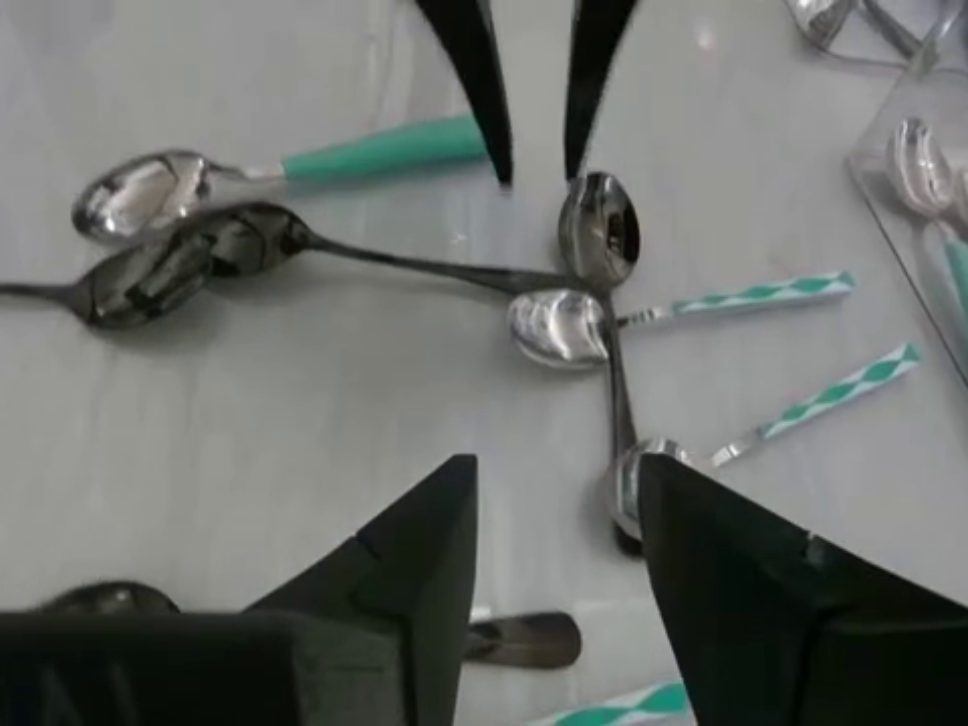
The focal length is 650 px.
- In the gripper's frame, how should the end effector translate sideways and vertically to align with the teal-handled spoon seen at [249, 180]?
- 11.9 cm left, 3.2 cm up.
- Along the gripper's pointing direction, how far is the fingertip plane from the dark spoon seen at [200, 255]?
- 14.7 cm forward.
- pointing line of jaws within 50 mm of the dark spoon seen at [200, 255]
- No.
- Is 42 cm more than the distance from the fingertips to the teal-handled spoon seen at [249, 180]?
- Yes.
